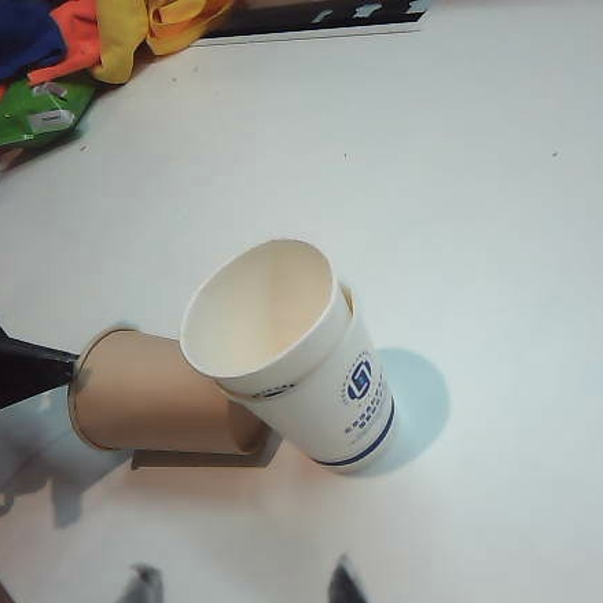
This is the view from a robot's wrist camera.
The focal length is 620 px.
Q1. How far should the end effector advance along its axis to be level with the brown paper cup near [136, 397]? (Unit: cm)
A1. 20.2 cm

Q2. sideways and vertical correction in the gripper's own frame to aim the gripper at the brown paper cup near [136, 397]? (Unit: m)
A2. 0.087 m left, 0.125 m down

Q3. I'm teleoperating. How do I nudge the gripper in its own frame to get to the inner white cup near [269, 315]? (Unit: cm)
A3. 1.3 cm left, 6.8 cm down, 19.4 cm forward

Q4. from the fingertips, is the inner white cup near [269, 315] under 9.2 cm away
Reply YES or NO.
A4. NO

